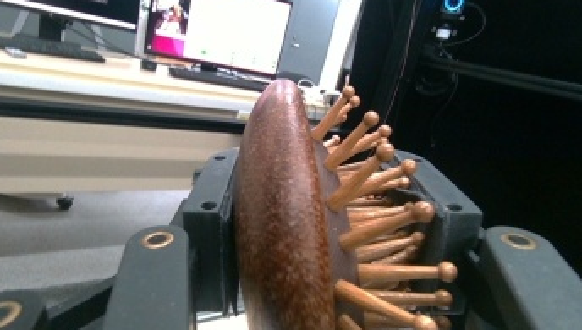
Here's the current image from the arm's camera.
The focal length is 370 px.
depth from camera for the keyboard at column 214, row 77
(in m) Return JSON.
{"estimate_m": 1.54}

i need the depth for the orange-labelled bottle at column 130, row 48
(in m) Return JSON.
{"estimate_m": null}

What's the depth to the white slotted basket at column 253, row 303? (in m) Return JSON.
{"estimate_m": null}

